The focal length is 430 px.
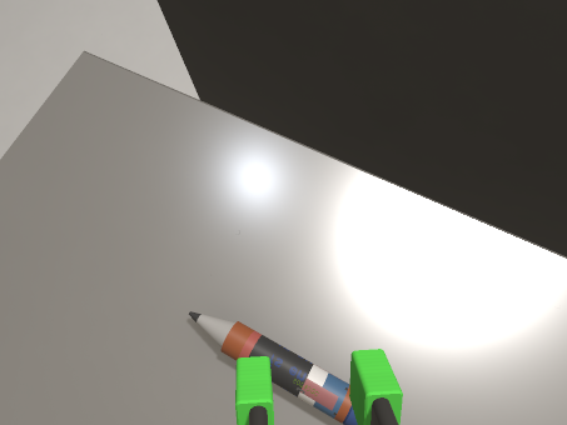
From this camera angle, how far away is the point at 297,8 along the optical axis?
29.9cm

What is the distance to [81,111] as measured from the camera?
0.289 metres

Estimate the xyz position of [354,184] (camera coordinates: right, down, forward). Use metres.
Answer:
(0.042, -0.017, 0.259)

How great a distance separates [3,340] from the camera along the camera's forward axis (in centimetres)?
24.1

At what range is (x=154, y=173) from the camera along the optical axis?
270 millimetres

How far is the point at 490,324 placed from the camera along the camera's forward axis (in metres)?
0.228

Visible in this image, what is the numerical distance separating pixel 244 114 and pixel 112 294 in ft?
0.971

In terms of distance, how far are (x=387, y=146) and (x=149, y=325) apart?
0.879 ft

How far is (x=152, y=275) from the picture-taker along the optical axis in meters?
0.248

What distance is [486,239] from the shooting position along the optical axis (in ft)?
0.797

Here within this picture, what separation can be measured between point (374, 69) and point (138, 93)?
0.168 m

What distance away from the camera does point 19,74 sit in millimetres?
1125

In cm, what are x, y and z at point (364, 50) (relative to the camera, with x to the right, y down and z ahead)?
(5.6, -11.3, 30.5)
